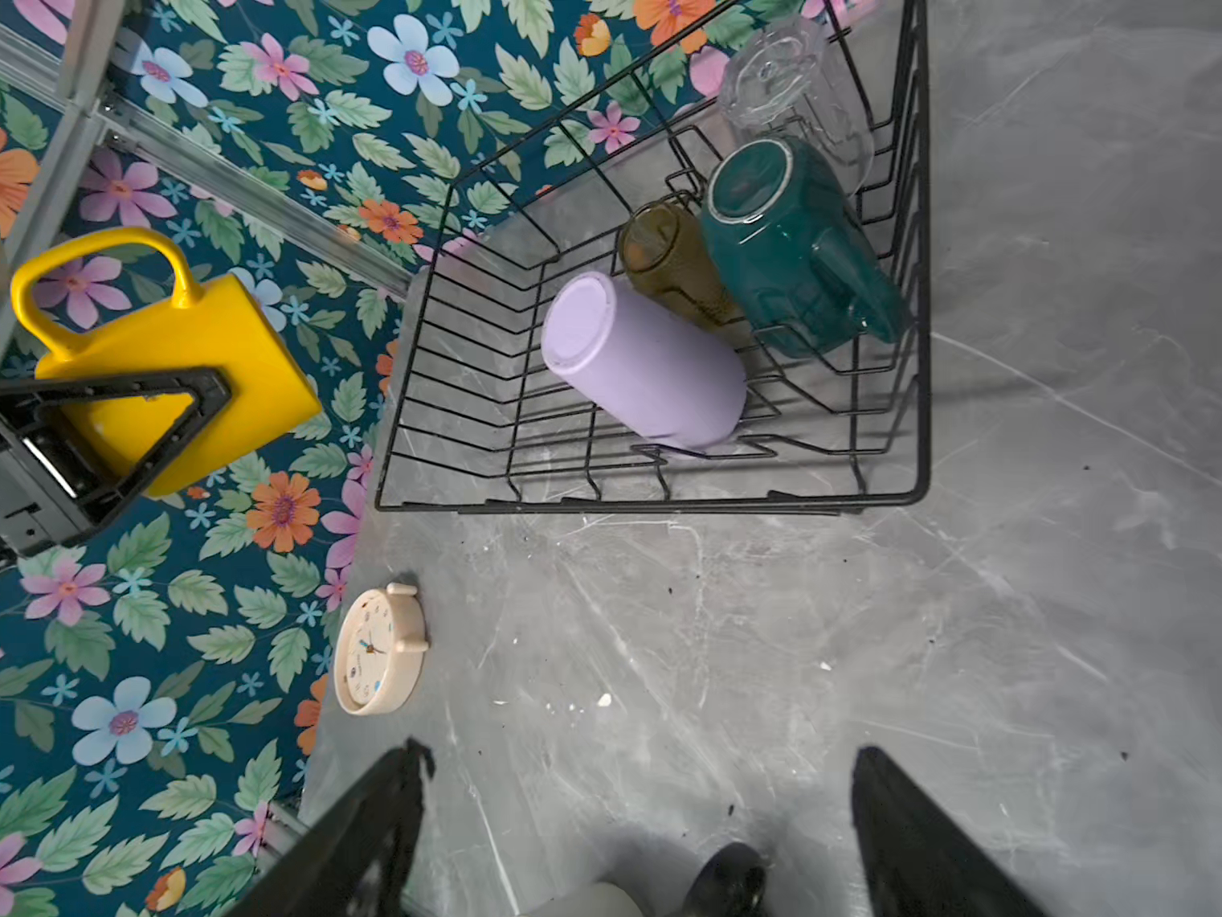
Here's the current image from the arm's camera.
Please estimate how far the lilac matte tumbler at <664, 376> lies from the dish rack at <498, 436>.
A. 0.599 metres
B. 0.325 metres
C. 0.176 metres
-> B
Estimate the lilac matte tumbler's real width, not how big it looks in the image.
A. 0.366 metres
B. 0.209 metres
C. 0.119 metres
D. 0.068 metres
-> D
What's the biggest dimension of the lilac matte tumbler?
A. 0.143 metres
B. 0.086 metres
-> A
